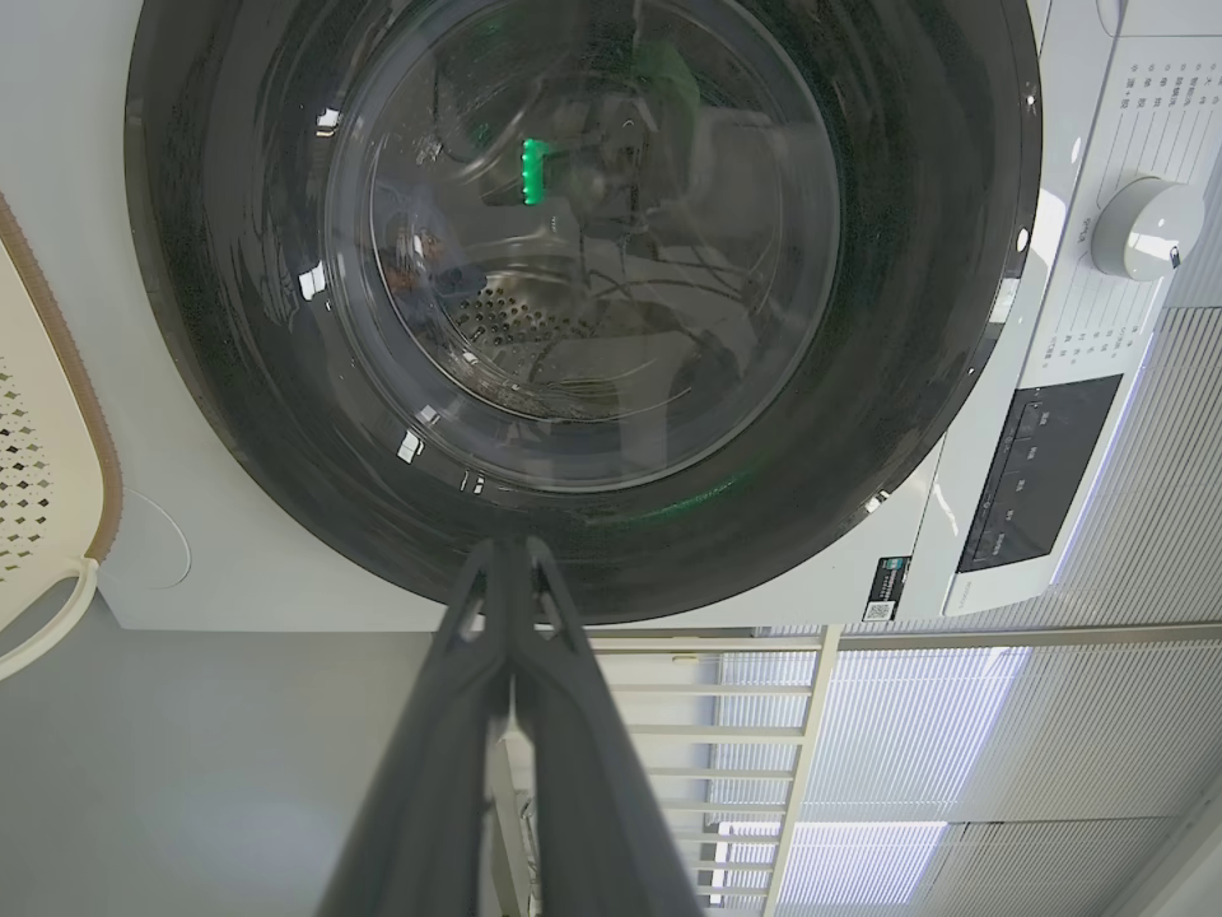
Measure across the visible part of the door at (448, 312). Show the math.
Physical size ~ 44.8 cm
Edges: (154, 312), (988, 312)
Apparent size = 988 - 154 = 834 px
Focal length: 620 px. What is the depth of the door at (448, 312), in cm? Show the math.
Distance = focal length * physical size / apparent size = 620 * 44.8 / 834 = 33.3 cm
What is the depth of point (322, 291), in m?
0.366
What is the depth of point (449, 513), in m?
0.411
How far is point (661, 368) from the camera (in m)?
0.406
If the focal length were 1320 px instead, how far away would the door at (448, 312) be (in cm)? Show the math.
Distance = focal length * physical size / apparent size = 1320 * 44.8 / 834 = 70.9 cm
